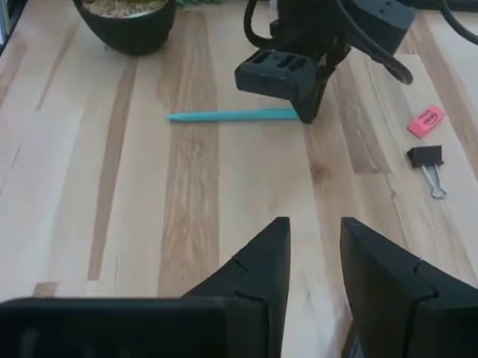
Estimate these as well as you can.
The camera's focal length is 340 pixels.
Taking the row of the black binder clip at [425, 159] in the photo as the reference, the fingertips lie below it.
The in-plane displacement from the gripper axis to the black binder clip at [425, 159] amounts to 5.3 in right and 2.2 in down.
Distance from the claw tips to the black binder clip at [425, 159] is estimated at 10.9 in.
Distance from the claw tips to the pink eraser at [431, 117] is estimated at 12.9 in.
